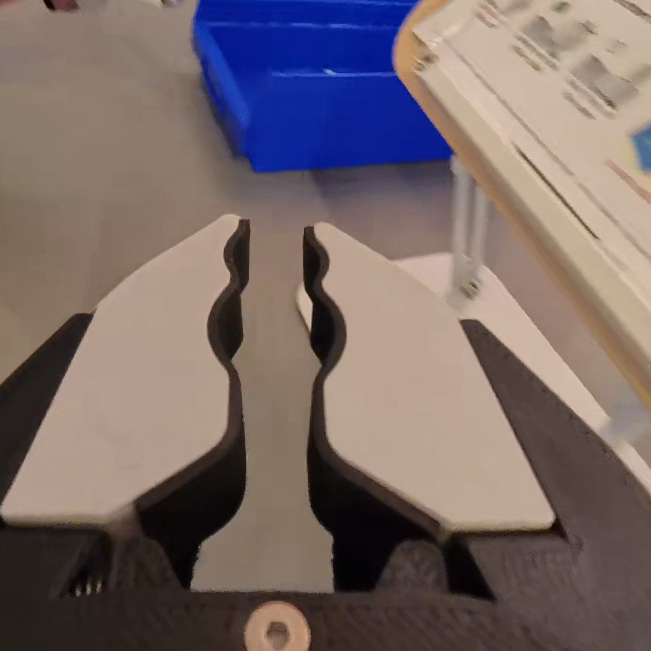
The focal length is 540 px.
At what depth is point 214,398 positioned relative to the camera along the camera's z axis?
80 mm

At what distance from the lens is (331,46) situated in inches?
23.37

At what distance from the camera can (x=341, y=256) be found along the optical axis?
0.367 feet

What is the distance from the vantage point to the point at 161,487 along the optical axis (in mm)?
69

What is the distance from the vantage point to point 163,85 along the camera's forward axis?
0.52m

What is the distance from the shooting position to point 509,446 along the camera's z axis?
7.8cm

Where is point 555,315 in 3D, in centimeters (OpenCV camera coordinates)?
(17.5, -1.3, 43.8)

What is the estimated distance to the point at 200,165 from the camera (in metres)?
0.46

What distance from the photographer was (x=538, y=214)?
0.21 metres

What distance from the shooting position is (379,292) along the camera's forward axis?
0.339ft

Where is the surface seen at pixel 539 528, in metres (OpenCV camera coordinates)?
(0.025, 0.023, 0.070)

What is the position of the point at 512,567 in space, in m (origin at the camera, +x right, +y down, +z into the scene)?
(0.020, 0.026, 0.066)
